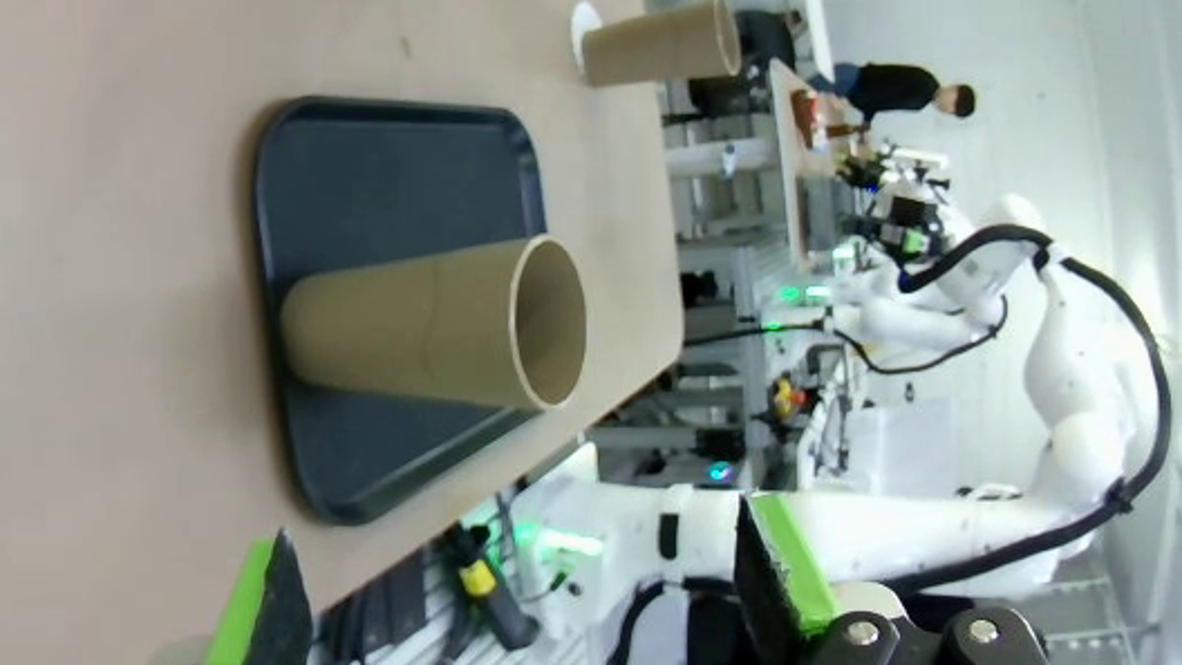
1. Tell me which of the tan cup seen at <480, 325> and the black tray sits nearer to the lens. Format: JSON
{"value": "tan cup"}
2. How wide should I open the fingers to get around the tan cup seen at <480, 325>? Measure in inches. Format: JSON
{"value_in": 2.8}
